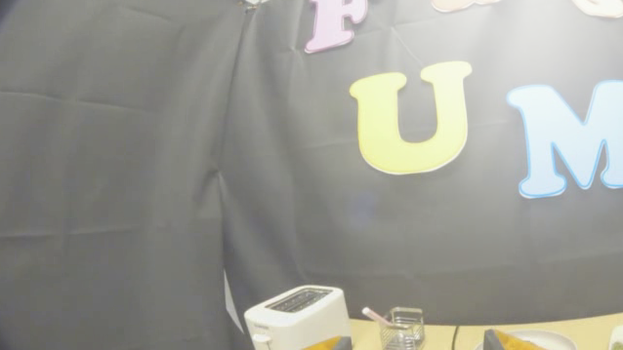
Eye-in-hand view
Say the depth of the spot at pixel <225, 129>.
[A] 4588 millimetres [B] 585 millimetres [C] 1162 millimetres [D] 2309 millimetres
C
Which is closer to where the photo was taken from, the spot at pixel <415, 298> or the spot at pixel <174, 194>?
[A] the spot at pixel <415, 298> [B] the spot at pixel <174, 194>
A
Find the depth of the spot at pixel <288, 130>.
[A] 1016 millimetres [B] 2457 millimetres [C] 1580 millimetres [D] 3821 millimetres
A
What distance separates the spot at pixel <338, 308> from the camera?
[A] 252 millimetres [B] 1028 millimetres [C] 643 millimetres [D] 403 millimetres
C
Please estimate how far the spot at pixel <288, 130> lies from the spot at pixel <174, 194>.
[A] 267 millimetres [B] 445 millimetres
B
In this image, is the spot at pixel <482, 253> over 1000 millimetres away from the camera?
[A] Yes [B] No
B
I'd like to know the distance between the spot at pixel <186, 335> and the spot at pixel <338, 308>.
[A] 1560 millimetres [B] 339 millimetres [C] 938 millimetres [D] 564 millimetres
D
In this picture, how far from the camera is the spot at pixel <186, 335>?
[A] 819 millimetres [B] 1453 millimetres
A
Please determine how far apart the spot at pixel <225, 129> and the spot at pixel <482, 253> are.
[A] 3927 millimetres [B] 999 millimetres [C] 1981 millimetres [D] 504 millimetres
B
